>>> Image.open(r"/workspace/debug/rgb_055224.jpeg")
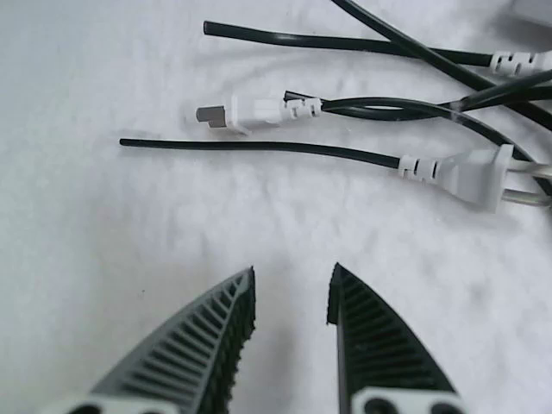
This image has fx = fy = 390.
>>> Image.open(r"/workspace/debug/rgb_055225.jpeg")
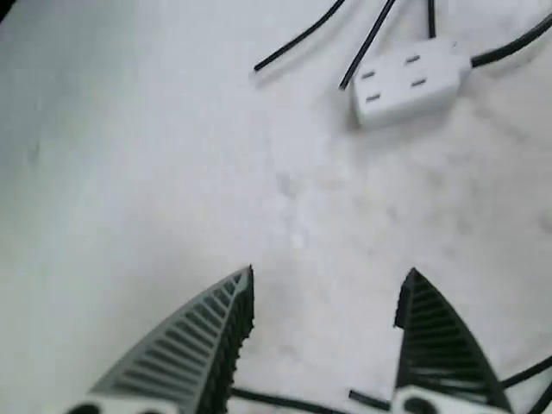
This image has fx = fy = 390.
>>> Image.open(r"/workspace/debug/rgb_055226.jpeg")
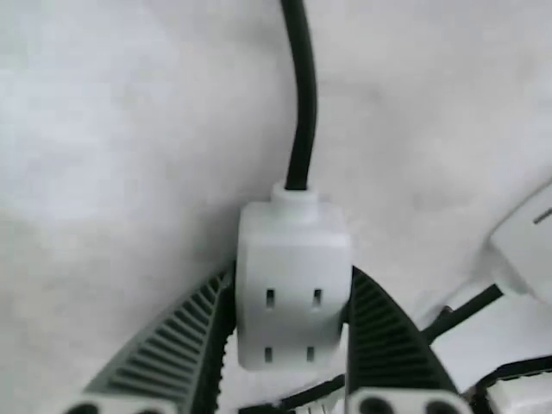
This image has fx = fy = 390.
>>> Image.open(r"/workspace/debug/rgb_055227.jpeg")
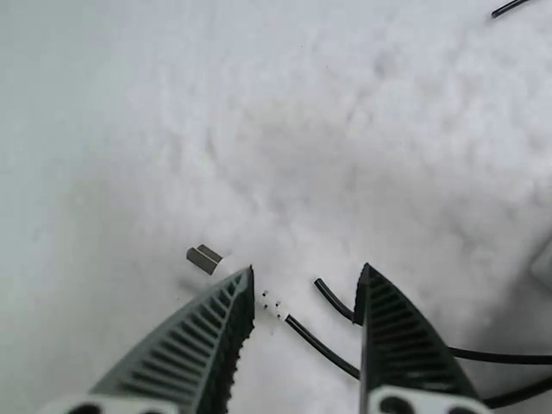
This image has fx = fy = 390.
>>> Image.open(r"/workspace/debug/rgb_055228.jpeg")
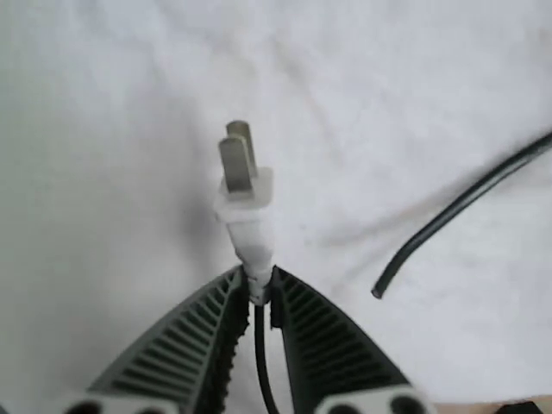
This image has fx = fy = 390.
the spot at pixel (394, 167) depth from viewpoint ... 140 mm
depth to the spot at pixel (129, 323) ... 173 mm
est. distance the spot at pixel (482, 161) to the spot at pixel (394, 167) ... 30 mm
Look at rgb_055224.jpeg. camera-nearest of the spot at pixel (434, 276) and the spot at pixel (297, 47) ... the spot at pixel (434, 276)
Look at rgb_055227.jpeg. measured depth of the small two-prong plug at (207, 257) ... 182 mm
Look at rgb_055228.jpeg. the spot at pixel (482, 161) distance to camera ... 138 mm
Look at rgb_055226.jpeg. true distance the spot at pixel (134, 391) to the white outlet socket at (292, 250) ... 44 mm
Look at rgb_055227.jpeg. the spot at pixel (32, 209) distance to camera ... 228 mm
